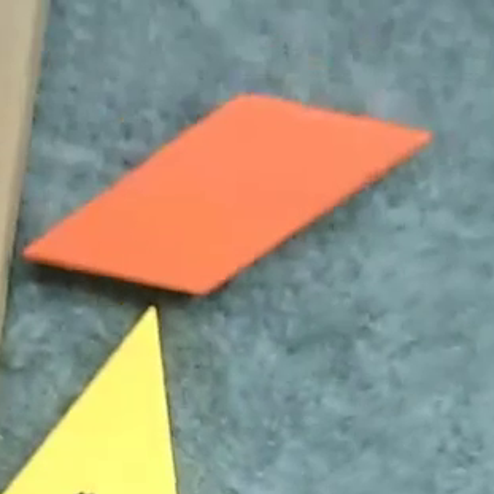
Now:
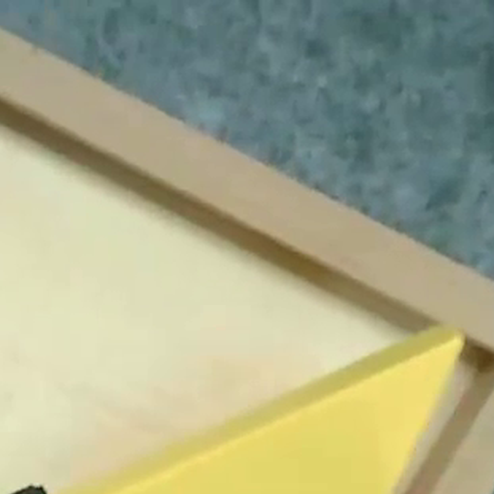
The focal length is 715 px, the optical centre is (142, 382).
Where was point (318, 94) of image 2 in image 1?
out of view
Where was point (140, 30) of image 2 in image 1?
out of view
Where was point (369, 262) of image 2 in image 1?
out of view
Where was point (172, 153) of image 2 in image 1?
out of view
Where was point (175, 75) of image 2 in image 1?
out of view
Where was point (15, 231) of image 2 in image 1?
out of view
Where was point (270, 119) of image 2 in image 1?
out of view
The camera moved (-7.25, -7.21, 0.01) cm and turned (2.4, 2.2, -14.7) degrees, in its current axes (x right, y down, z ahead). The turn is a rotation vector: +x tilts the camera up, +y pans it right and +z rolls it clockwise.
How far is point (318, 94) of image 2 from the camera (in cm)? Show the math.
Match in image 1: out of view, so can't triangulate
Depth ≈ 12.6 cm
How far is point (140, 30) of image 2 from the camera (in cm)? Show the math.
Match in image 1: out of view, so can't triangulate
Depth ≈ 12.5 cm
